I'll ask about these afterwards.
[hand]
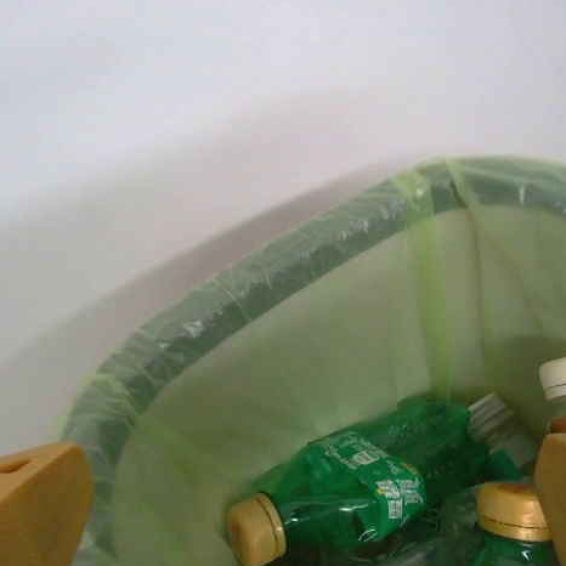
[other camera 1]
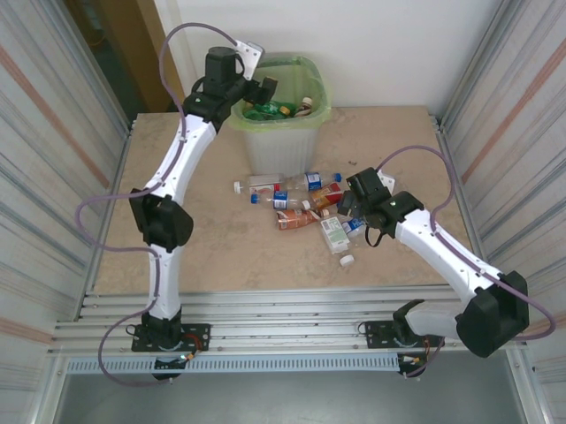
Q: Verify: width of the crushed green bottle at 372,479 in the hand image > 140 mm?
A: No
